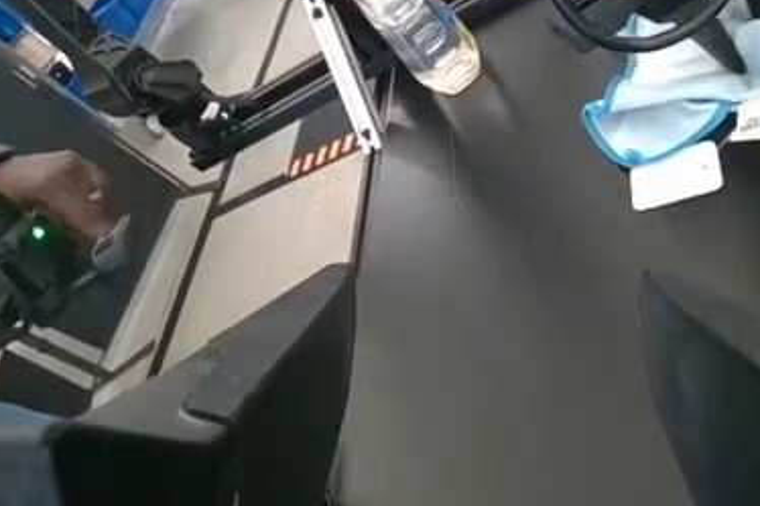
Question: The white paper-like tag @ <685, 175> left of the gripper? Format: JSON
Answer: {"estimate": false}

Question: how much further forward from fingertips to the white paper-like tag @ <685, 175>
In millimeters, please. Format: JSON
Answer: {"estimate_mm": 254}

